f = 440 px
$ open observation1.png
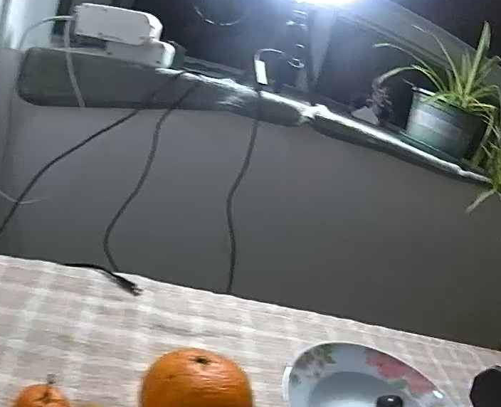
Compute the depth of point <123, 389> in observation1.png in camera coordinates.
279 millimeters.
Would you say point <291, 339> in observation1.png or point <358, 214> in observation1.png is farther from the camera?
Point <358, 214> in observation1.png lies farther out.
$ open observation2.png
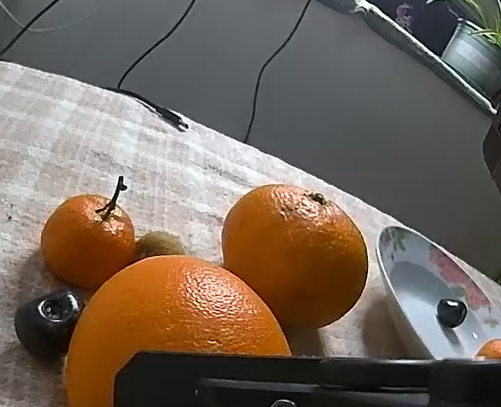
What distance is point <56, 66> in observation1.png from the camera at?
Its depth is about 569 millimeters.
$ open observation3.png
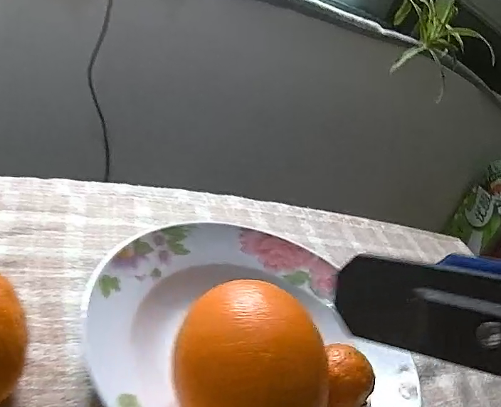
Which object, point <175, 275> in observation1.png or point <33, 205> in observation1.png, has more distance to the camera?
Point <175, 275> in observation1.png, I'd say.
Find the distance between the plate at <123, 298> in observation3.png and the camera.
203 millimeters from the camera.
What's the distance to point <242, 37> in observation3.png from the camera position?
About 578 millimeters.
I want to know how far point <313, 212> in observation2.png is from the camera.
Looks like 195 millimeters.
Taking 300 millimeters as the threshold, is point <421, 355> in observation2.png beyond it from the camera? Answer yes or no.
no
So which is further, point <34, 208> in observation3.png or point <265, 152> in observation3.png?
Point <265, 152> in observation3.png is further.
